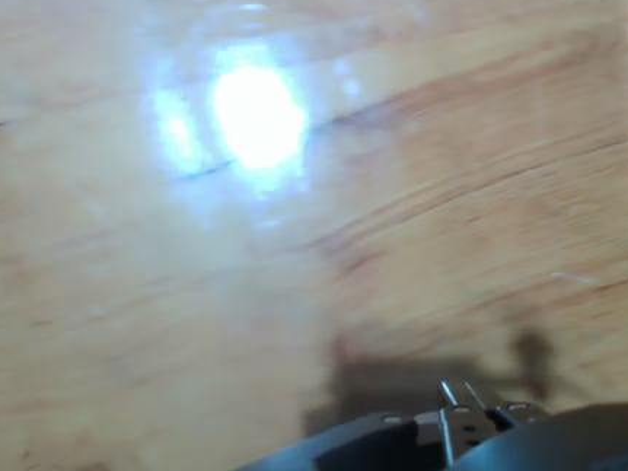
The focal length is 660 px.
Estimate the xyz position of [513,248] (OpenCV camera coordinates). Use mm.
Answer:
(137, 9, 444)

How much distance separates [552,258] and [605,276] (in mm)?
39

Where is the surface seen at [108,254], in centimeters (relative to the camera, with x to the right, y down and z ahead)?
(-13.2, 1.2, 43.3)

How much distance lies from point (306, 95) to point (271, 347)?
0.551 feet

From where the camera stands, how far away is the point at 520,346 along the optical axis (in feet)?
1.459

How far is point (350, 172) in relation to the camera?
1.438 feet

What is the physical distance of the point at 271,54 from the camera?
434 millimetres

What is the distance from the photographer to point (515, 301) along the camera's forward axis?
0.444 m

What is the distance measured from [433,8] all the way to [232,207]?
188mm

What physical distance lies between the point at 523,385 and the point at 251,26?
30.1cm

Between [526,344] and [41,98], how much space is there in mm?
356

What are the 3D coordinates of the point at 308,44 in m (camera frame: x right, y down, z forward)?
(-0.004, -0.125, 0.435)

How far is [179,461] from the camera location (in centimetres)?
43.7

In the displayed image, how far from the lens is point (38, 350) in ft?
1.419

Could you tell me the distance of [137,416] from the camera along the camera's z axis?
43.6 centimetres

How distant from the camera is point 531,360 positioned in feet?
1.460

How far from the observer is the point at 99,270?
0.433 meters

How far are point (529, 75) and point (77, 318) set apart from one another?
0.338 metres
